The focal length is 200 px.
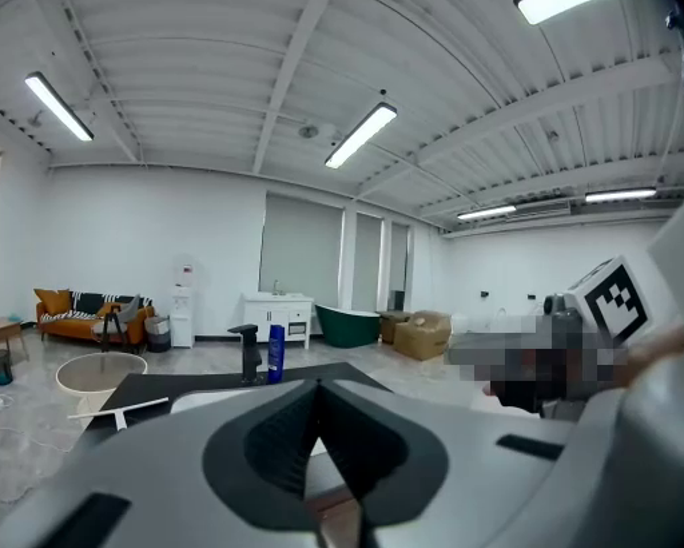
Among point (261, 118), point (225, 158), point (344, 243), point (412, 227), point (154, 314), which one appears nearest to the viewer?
point (261, 118)

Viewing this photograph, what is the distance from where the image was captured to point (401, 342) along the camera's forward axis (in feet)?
9.997

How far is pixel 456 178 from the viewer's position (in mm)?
2921

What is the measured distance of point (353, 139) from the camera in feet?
6.123

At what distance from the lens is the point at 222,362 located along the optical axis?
1983 mm

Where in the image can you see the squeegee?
(123, 406)

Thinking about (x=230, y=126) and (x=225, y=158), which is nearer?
(x=230, y=126)

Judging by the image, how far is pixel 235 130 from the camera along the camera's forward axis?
6.349 feet

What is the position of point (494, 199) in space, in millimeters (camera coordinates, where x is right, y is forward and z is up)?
(2634, 3003, 1273)

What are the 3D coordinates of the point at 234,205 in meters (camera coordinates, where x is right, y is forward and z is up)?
(-1.632, 2.766, 1.090)

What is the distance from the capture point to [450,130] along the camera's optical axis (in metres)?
1.915

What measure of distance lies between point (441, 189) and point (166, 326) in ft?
15.704

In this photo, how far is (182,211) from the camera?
7.718ft

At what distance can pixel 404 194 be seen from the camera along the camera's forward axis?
3.786m

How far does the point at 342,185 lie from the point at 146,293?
142.31 inches

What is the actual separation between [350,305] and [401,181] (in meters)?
2.395

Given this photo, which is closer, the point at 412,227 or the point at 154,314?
the point at 154,314

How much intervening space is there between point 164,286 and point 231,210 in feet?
4.992
